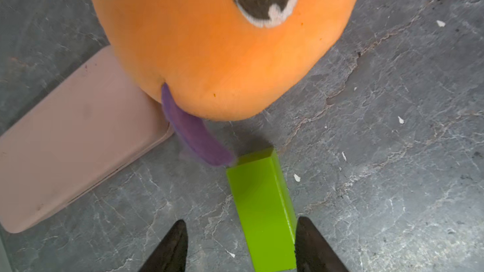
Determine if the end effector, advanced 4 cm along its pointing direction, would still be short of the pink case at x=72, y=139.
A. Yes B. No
A
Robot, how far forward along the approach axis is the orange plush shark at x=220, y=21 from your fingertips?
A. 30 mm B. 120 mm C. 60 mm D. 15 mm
D
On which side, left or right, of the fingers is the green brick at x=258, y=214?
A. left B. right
B
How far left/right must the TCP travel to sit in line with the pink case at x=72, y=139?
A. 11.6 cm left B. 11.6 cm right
A
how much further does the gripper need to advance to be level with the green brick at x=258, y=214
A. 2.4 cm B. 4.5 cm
A
